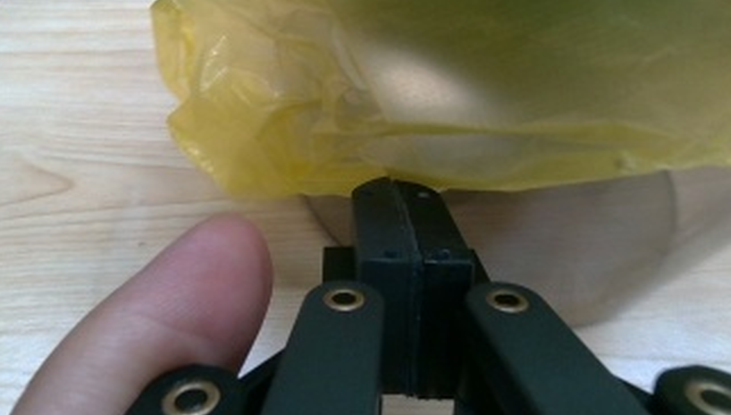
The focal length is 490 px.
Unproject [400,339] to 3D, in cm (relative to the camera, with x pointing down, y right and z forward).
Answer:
(2.1, 0.6, 8.1)

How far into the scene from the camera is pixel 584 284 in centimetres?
15.3

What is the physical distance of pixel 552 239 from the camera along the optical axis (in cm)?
16.1

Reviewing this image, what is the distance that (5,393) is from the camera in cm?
11.6

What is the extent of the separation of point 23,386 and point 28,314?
2.0 cm

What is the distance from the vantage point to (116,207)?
151mm

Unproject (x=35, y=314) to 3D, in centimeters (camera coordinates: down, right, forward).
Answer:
(2.9, -8.8, 12.8)

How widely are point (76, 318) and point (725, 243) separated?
8.07 inches

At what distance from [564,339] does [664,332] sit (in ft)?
0.348

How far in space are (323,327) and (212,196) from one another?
4.11 inches

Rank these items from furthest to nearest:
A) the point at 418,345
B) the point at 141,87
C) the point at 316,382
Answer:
the point at 141,87 > the point at 418,345 > the point at 316,382

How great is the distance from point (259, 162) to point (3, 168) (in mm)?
90

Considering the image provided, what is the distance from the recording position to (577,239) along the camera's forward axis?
0.162 meters

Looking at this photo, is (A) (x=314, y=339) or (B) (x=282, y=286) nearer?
(A) (x=314, y=339)

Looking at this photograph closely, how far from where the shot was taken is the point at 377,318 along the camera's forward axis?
0.221ft

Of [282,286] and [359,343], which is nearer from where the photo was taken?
[359,343]

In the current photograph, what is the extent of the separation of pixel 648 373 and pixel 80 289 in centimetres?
15.9

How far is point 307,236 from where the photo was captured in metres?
0.153

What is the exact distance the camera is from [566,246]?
6.30 inches

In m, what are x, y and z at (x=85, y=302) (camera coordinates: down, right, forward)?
(0.026, -0.077, 0.132)

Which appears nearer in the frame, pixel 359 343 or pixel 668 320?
pixel 359 343

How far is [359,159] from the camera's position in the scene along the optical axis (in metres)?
0.108

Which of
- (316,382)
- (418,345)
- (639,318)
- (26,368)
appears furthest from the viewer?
(639,318)
